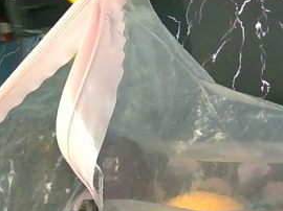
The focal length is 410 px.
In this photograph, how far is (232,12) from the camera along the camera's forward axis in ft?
1.621

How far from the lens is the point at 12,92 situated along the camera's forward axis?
0.176 metres

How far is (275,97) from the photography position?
17.07 inches

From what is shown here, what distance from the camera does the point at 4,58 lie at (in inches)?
22.51

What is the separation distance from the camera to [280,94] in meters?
0.433

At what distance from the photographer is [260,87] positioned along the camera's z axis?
444 mm
